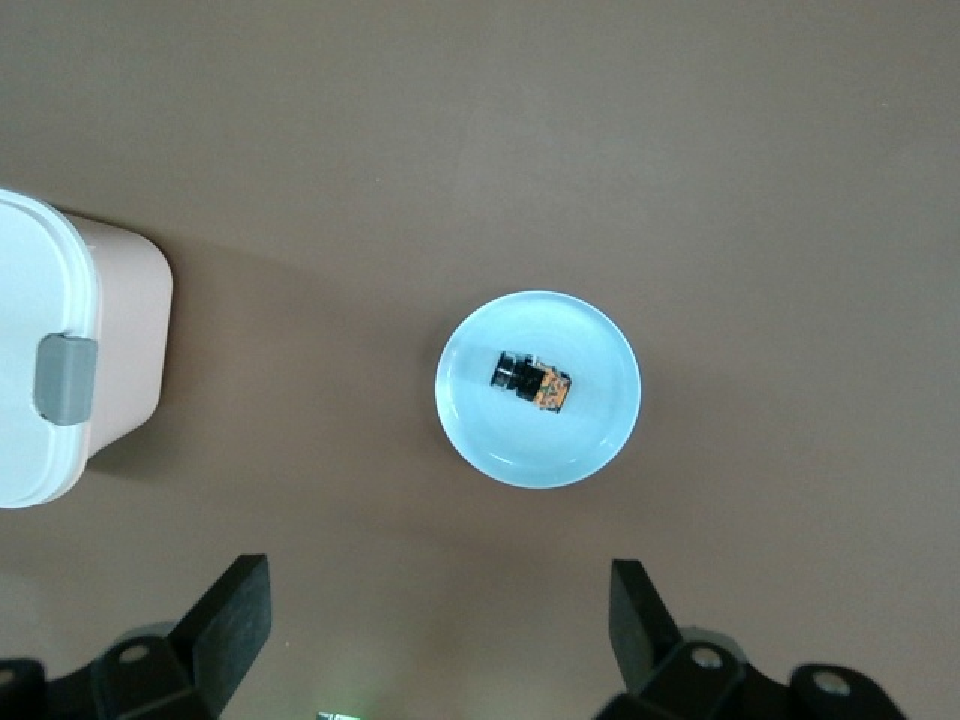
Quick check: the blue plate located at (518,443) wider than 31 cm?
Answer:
nope
